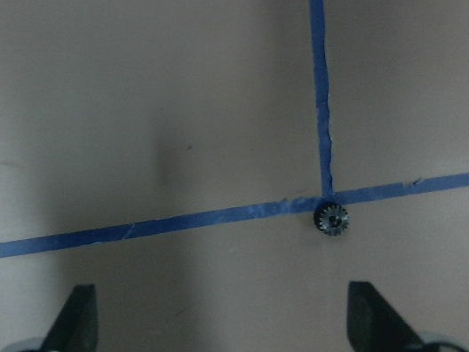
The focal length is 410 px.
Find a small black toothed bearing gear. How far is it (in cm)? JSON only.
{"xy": [331, 216], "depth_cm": 27.5}
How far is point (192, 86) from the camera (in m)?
0.258
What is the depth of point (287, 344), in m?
0.281
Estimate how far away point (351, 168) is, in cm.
27.5
